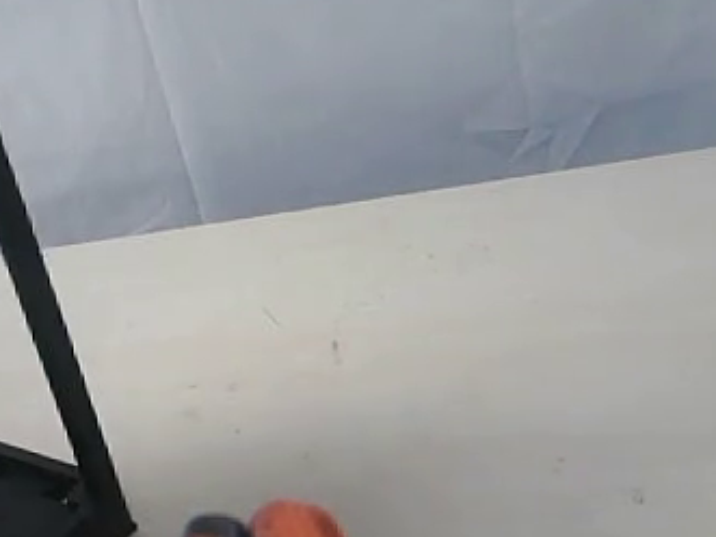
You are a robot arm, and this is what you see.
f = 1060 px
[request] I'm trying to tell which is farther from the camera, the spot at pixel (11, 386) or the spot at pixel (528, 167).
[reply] spot at pixel (528, 167)
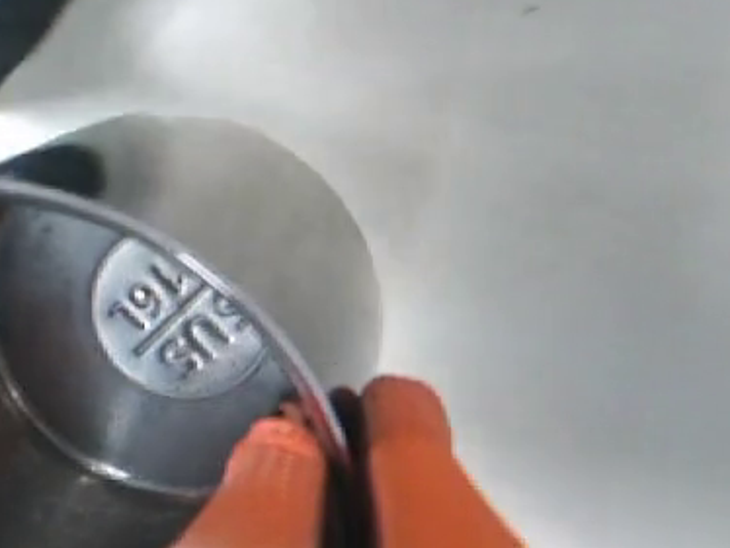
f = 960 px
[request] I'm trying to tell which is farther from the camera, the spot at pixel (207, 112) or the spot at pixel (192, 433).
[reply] spot at pixel (207, 112)
